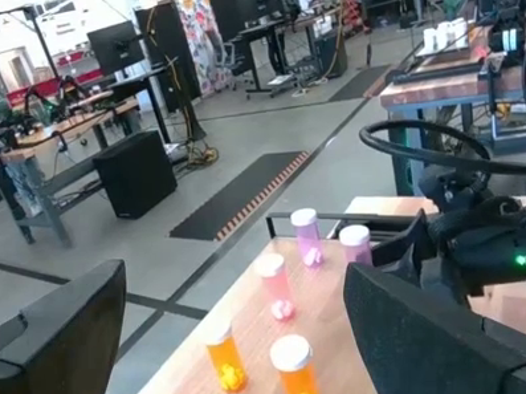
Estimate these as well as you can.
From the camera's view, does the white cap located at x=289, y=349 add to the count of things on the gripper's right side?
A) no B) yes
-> B) yes
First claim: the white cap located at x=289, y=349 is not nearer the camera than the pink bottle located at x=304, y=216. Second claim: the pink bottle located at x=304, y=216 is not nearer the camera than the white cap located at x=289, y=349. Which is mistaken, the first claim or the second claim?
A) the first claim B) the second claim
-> A) the first claim
